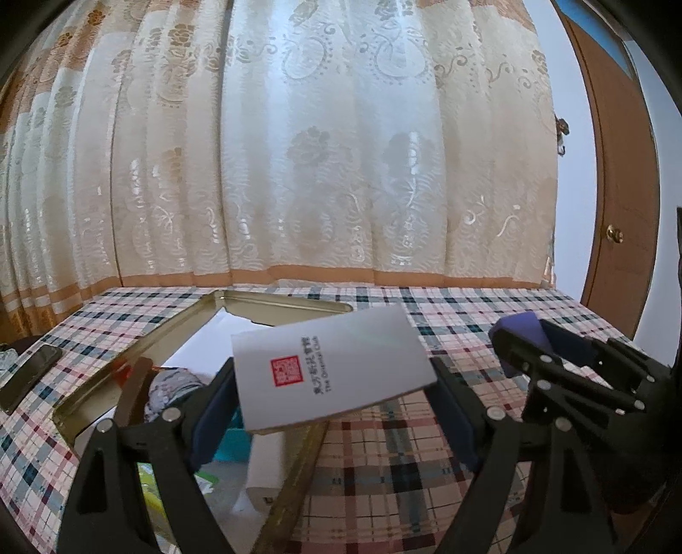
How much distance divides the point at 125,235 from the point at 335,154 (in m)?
0.491

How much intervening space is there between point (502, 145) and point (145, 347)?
66.2cm

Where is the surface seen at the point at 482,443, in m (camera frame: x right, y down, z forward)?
(0.046, 0.047, 0.060)

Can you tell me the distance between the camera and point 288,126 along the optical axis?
1.336ft

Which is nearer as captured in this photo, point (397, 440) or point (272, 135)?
point (397, 440)

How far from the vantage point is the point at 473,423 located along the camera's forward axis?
6.5 cm

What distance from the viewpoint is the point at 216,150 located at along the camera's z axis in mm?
389

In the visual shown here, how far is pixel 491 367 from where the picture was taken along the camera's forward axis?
0.264 metres

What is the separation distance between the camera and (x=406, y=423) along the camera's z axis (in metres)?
0.201

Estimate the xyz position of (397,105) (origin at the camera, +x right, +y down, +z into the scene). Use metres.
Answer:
(0.115, -0.334, 0.372)

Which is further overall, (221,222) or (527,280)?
(527,280)

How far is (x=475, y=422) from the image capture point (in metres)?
0.065

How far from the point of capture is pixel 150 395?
0.490 feet

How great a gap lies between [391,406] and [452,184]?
1.379ft

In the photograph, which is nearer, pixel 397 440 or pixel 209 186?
pixel 397 440

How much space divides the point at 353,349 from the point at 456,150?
0.487 meters

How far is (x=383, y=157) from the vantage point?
0.418m

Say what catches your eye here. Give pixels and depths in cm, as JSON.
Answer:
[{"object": "white box", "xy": [330, 366], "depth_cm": 9.6}, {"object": "gold tin", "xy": [272, 304], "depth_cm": 33.9}]
